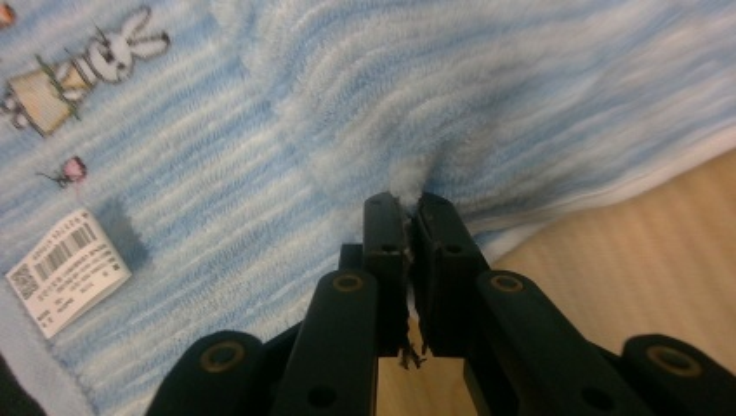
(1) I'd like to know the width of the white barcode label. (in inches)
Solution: about 1.6 inches
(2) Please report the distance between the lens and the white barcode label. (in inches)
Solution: about 5.7 inches
